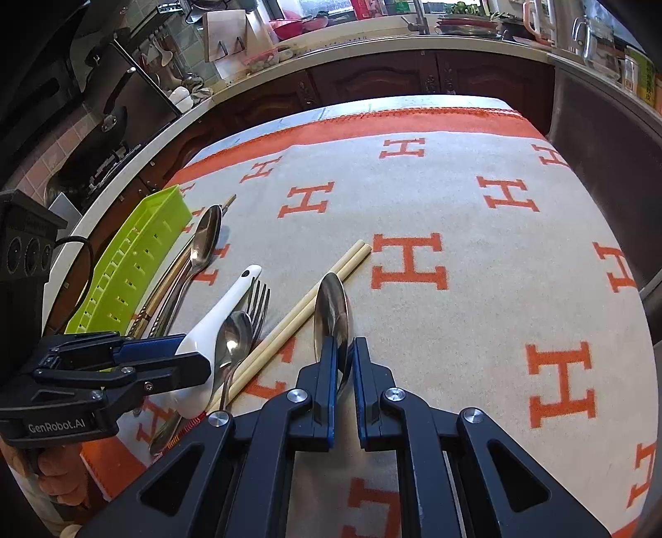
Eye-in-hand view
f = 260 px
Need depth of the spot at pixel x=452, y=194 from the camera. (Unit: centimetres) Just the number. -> 17.7
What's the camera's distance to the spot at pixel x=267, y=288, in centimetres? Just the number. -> 17.2
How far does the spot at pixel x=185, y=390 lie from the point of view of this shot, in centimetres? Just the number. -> 12.1
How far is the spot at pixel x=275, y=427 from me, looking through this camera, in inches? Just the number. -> 2.5
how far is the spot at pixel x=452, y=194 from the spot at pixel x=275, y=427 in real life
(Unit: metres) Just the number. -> 0.192
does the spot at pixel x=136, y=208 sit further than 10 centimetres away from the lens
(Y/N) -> Y
